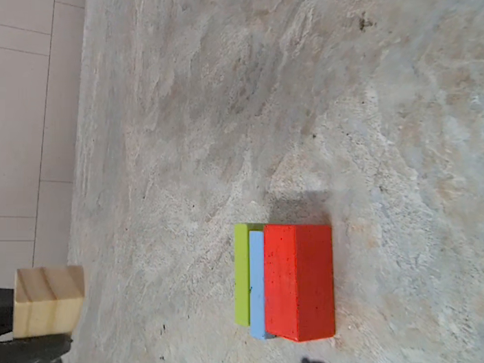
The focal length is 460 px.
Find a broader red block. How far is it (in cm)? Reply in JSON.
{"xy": [297, 246], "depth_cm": 26.4}
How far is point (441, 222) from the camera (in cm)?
22.0
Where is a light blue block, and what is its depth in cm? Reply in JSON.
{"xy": [256, 235], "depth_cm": 29.7}
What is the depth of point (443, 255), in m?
0.217
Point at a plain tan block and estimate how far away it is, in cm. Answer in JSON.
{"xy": [50, 289], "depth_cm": 19.9}
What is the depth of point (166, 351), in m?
0.442
